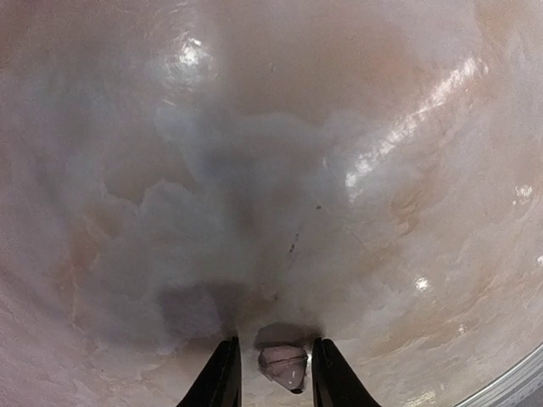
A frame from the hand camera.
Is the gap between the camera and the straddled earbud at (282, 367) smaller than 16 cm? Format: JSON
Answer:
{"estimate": true}
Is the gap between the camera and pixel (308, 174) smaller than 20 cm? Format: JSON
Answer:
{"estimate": true}
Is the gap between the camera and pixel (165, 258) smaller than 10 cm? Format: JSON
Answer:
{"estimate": true}
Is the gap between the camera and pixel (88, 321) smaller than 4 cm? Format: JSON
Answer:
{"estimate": false}
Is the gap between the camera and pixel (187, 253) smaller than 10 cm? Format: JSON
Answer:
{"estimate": true}
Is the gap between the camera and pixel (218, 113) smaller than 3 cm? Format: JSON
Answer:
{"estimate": false}
